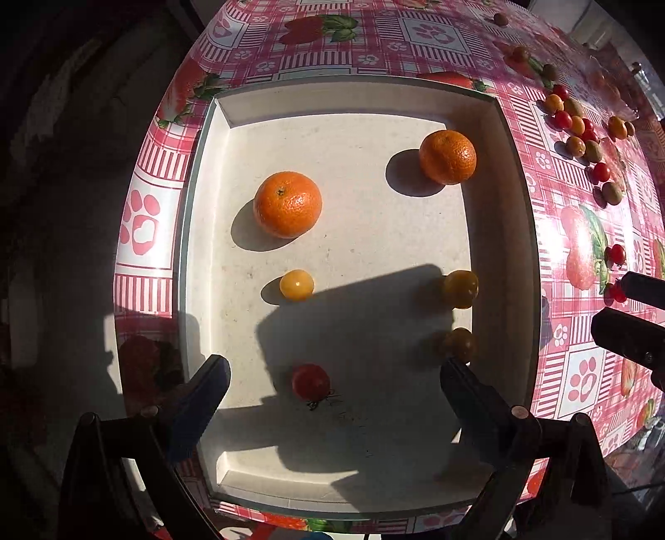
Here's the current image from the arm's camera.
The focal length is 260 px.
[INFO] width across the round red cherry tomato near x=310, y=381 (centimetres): 2.2
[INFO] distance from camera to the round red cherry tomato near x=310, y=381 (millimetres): 136
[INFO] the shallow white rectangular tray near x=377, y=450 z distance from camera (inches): 5.9
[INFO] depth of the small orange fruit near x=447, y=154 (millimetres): 127
